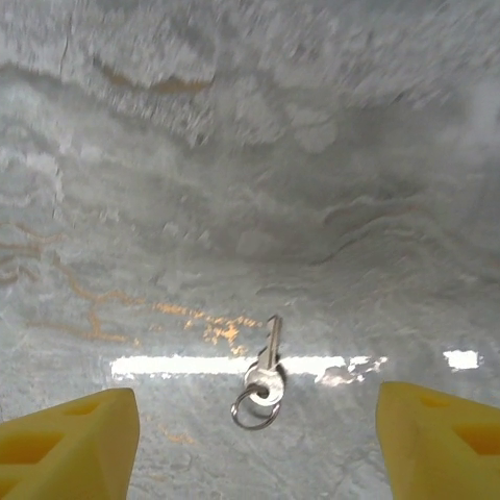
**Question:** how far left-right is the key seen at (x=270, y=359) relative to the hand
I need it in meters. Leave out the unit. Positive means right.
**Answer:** +0.005

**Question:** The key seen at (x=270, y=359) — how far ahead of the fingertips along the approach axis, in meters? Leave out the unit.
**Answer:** 0.038

